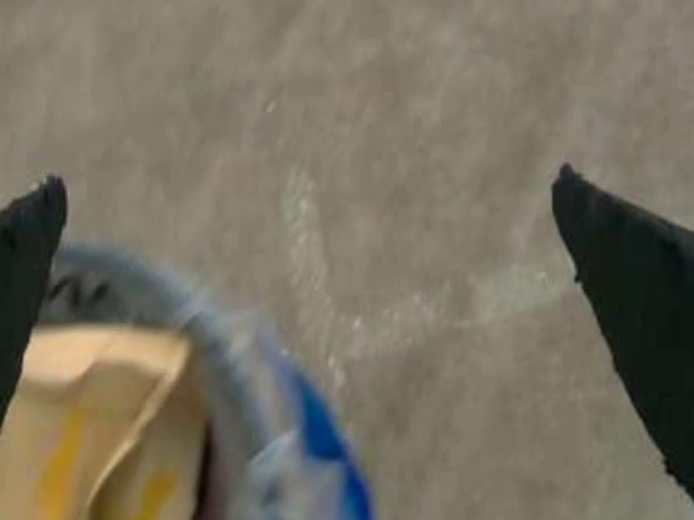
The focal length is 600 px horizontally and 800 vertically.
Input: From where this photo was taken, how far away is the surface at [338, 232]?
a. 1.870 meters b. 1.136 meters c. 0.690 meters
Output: c
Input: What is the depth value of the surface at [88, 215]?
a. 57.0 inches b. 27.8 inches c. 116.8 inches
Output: b
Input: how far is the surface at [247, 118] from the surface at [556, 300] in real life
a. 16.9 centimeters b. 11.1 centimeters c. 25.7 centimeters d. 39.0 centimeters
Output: d
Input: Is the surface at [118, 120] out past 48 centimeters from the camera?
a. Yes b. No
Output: a
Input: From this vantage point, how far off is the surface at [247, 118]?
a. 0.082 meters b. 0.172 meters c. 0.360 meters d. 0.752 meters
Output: d
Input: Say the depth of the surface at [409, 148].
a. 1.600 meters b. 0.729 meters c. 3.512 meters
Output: b
